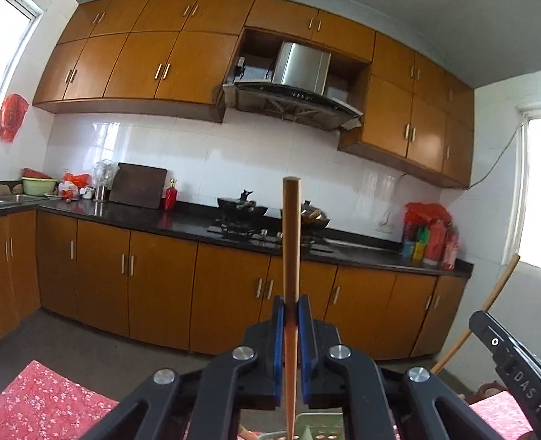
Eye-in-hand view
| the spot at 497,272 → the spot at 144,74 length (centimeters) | 268 |
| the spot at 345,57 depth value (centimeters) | 147 |
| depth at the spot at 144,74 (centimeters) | 128 |
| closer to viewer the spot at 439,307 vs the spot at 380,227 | spot at 439,307 |
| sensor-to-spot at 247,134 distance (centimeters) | 176 |
